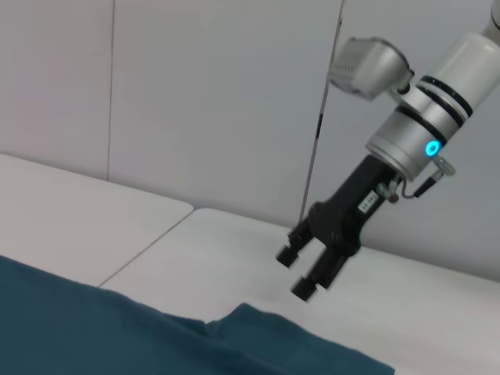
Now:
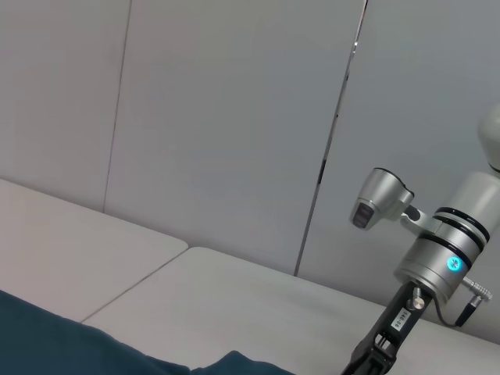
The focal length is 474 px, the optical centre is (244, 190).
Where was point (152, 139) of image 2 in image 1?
[149, 104]
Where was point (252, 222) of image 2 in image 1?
[254, 180]
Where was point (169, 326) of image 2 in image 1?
[182, 284]
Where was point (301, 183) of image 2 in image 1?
[300, 138]
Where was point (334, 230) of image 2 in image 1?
[335, 183]
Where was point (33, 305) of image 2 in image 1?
[51, 274]
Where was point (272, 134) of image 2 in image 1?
[268, 92]
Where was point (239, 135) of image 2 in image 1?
[235, 95]
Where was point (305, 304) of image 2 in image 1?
[309, 255]
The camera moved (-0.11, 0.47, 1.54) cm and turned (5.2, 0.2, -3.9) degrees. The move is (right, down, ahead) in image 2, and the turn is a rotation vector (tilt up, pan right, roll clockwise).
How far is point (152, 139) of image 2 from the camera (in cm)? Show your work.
Same point in image 1: (149, 104)
Lens distortion: small
Corrected for the turn = (149, 104) rotated by (-5.2, -0.2, 3.9) degrees = (153, 142)
Disparity in y = 142 − 139 = 3 px, too small to triangulate
Estimated depth ≈ 85.9 cm
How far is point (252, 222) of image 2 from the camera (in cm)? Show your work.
Same point in image 1: (254, 180)
Lens distortion: small
Corrected for the turn = (254, 180) rotated by (-5.2, -0.2, 3.9) degrees = (252, 224)
Disparity in y = 224 − 222 = 2 px, too small to triangulate
Estimated depth ≈ 83.5 cm
